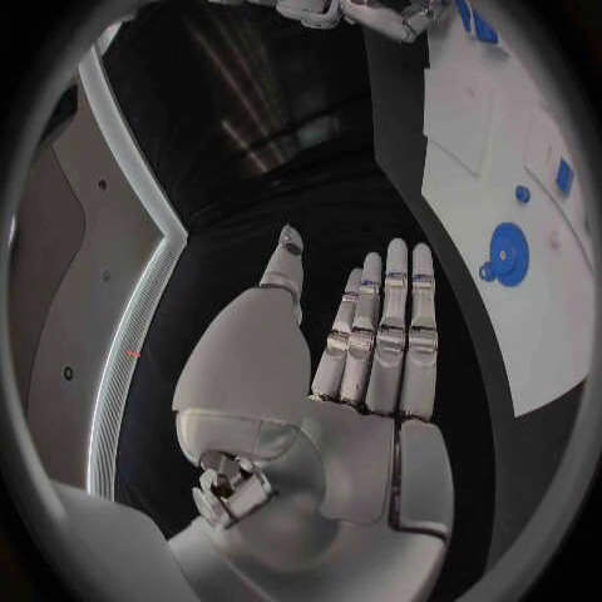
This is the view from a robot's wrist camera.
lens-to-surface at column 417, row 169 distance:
27.8 cm
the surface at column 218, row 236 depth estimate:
122.2 cm
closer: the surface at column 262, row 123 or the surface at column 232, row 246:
the surface at column 262, row 123
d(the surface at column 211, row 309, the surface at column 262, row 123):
97.6 cm
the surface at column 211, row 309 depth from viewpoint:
92.0 cm
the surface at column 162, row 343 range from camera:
93.3 cm
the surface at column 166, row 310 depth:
106.0 cm
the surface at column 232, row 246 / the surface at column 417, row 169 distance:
111.9 cm
